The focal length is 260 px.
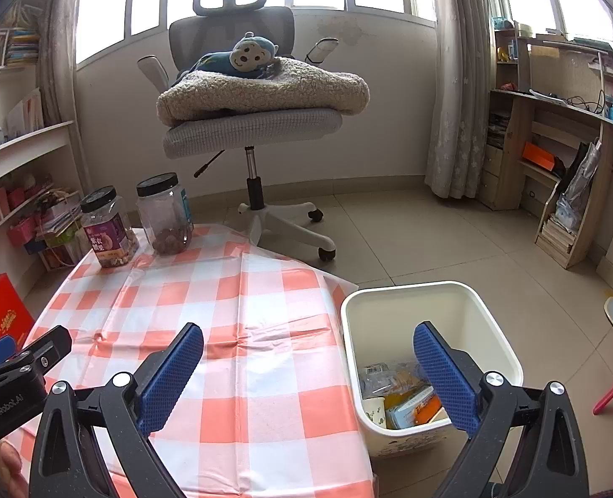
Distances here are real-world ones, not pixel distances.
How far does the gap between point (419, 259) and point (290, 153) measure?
0.838 metres

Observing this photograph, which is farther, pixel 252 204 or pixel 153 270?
pixel 252 204

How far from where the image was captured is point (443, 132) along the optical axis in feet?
3.586

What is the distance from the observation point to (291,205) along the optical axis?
40.76 inches

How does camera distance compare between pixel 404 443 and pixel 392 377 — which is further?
pixel 392 377

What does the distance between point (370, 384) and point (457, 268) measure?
61.0 centimetres

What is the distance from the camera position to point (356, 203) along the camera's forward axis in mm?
1308

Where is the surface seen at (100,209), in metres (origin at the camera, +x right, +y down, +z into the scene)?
(-0.428, -0.084, 0.407)

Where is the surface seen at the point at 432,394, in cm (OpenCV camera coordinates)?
(22.3, 25.7, 36.8)

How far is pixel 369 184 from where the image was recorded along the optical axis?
1.427 meters

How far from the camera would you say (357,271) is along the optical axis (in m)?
0.842

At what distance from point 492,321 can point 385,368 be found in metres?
0.222

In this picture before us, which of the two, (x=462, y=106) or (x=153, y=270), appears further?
(x=462, y=106)

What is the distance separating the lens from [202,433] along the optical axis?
20.3 cm

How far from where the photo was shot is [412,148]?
135.3 centimetres

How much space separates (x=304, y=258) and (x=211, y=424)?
0.728 metres

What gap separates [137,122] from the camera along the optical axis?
1018 millimetres
